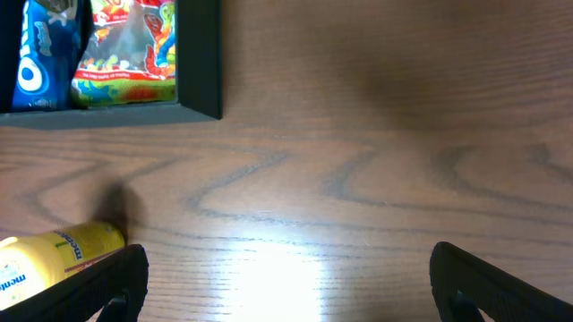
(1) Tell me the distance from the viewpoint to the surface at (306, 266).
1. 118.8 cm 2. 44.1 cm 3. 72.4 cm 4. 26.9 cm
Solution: 4.
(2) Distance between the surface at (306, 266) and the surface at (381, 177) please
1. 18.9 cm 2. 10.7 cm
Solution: 2.
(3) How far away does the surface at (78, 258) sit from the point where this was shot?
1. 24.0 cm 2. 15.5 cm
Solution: 1.
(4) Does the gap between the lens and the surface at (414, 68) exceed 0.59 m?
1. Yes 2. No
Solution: 2.
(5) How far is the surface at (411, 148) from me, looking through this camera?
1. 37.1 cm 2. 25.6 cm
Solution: 2.
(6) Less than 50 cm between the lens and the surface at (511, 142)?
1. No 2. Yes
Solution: 2.
